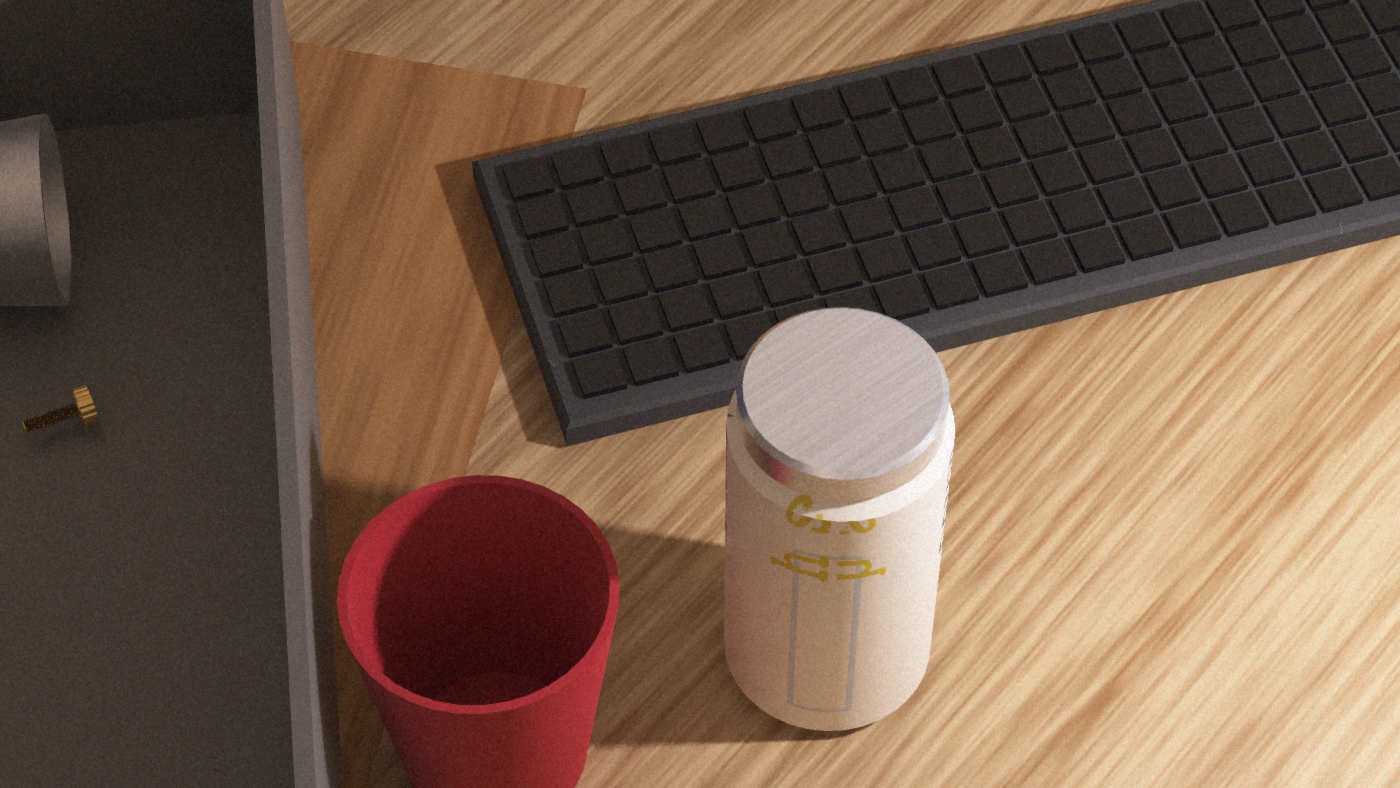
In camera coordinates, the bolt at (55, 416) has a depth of 108.1 cm.
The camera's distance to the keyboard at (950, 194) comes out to 113.5 cm.
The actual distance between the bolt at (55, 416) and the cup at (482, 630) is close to 18.4 cm.
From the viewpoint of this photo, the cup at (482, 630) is 101.3 cm away.
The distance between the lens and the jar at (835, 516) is 91.2 cm.
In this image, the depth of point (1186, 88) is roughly 116.6 cm.
